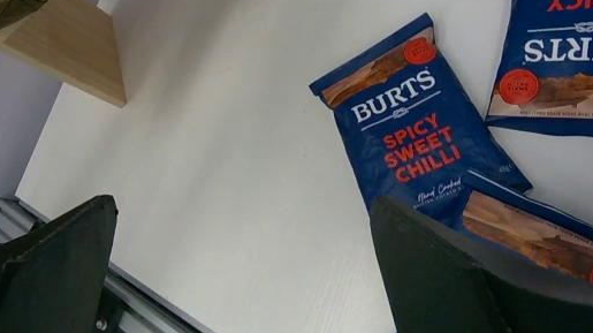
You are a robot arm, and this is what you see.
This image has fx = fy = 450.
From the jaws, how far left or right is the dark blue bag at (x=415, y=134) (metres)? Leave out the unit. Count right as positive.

0.15

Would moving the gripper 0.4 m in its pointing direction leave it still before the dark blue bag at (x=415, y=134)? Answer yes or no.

No

